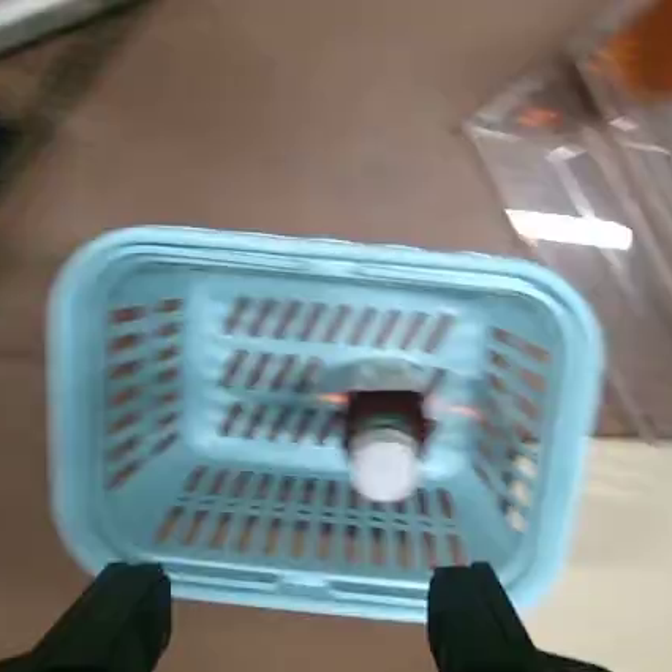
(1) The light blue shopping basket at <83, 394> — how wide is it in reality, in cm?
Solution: 32.5
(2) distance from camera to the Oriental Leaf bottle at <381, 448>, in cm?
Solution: 34.5
